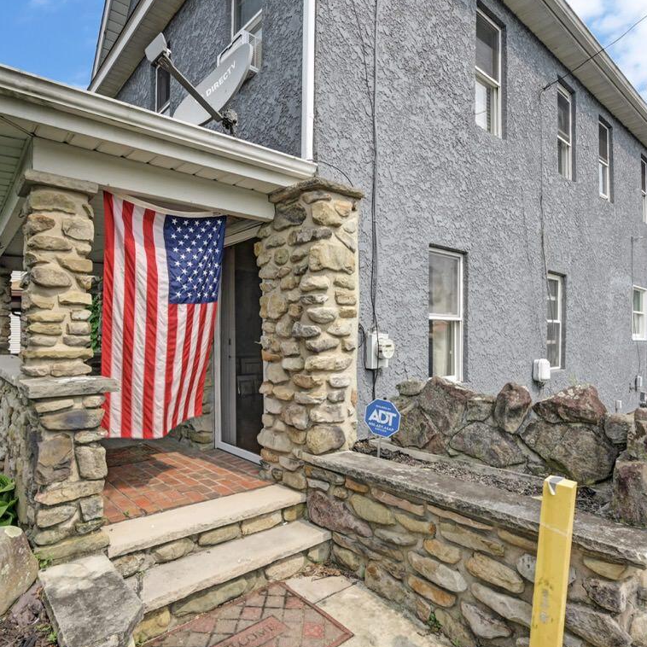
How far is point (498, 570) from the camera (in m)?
1.930
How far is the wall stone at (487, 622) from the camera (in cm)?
198.2
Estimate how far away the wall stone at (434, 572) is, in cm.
218.4
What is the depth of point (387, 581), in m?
2.363
